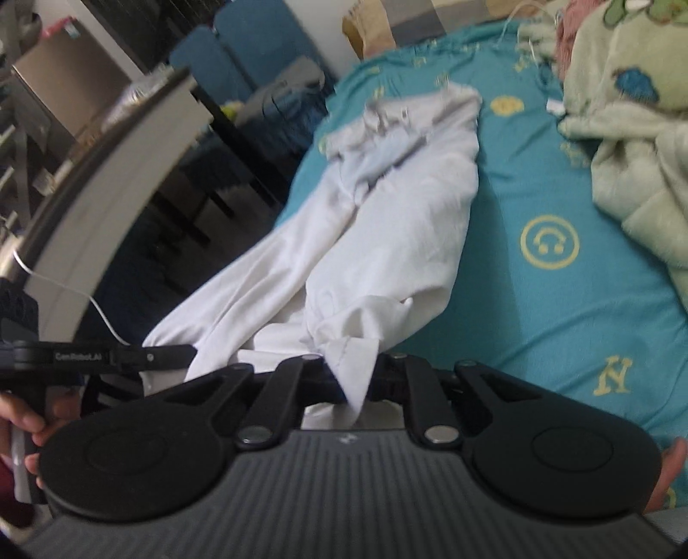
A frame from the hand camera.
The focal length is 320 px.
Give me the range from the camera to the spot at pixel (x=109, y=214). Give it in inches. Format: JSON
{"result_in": 23.5}

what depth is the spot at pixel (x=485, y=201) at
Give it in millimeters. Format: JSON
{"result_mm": 396}

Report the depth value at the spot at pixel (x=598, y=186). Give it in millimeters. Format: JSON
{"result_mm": 308}

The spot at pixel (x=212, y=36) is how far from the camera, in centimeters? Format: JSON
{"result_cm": 113.8}

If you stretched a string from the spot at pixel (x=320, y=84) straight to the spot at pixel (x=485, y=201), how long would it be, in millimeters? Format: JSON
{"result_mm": 996}

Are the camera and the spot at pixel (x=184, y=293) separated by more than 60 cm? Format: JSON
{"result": true}

